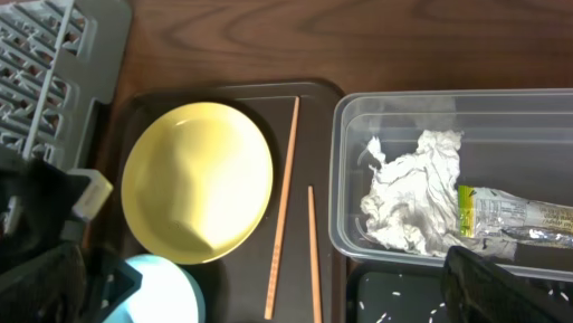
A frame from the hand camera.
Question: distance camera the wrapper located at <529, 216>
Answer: 32.5 centimeters

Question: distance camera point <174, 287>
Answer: 39.0 centimeters

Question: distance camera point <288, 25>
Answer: 45.8 centimeters

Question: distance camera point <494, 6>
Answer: 41.2 centimeters

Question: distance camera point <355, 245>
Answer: 28.3 centimeters

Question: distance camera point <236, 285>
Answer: 38.4 centimeters

